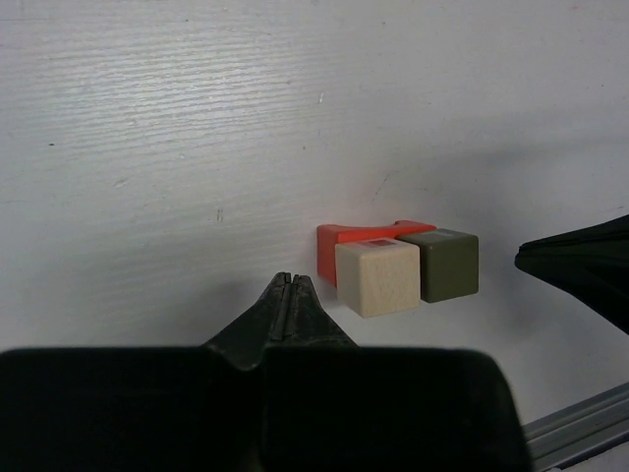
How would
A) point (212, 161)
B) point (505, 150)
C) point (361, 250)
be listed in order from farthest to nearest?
point (505, 150) → point (212, 161) → point (361, 250)

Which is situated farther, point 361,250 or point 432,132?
point 432,132

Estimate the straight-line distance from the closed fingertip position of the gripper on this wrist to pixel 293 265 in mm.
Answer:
68

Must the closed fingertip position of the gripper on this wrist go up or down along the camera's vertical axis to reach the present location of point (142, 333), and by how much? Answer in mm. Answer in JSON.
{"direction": "down", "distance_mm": 32}

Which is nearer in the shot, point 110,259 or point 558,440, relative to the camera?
point 110,259

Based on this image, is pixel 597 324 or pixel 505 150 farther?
pixel 597 324

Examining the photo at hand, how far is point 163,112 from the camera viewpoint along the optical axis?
18.5 cm

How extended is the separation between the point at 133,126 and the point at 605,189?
0.323 meters

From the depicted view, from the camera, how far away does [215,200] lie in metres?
0.199

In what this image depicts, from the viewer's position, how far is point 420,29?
21.9cm

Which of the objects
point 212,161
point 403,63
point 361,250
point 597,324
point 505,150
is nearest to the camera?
point 361,250

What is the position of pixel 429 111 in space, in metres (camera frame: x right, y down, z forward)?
(0.073, -0.076, 0.229)

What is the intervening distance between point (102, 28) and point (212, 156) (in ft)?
0.240

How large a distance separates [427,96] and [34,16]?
0.198m

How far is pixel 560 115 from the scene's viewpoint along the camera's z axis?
0.260 metres

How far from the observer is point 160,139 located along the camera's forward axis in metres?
0.186

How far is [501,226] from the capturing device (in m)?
0.259

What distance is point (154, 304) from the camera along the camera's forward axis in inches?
7.76

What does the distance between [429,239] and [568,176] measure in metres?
0.163

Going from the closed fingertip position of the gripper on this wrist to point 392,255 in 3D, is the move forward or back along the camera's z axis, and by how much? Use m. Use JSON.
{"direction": "forward", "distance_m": 0.018}

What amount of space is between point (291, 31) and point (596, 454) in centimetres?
40.5

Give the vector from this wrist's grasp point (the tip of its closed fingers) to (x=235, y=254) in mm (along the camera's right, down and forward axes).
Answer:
(-33, -9, 57)

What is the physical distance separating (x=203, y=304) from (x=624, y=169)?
0.317 m

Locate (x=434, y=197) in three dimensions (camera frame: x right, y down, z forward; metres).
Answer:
(0.079, -0.026, 0.239)

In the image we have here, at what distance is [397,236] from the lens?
197 mm

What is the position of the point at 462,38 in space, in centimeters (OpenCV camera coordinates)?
(9.3, -12.0, 22.9)

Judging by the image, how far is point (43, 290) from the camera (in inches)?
7.10
